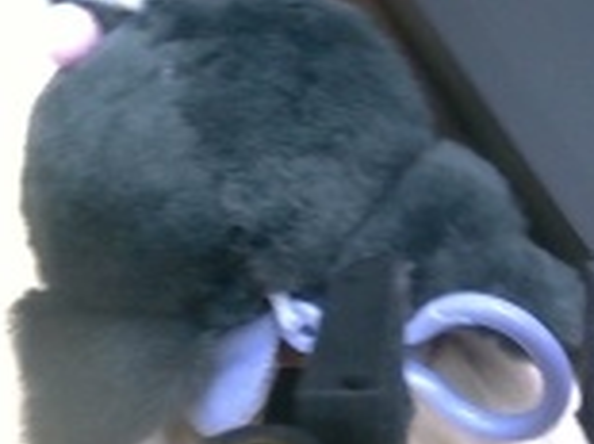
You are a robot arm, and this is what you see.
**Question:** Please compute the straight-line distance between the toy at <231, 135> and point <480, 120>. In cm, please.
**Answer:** Straight line: 5.7 centimeters.

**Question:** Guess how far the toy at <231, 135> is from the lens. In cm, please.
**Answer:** 13.7 centimeters.

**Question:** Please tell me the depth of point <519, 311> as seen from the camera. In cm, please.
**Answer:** 11.6 centimeters, roughly.

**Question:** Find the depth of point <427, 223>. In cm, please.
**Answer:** I'd say 13.8 centimeters.

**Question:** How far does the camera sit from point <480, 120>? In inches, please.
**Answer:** Roughly 6.6 inches from the viewpoint.

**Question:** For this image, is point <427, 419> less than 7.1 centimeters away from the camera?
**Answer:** no

